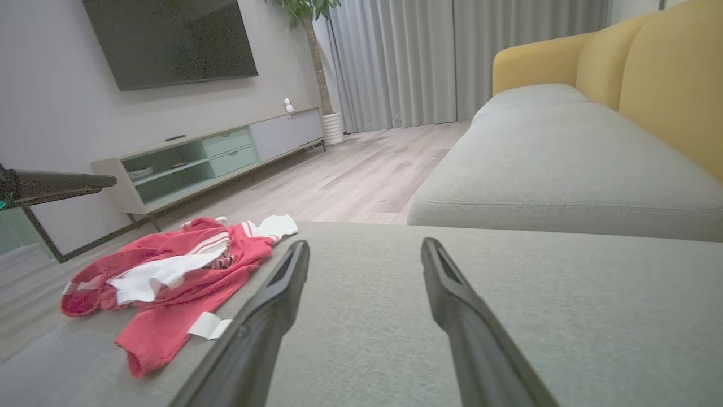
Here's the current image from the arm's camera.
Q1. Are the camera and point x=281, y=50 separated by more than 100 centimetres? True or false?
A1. True.

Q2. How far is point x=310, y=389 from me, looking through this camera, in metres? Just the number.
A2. 0.208

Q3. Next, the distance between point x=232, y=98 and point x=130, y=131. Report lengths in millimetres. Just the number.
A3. 942

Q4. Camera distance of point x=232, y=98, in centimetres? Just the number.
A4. 253.1

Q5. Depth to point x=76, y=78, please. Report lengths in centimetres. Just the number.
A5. 158.7

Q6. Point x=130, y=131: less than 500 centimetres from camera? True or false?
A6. True.

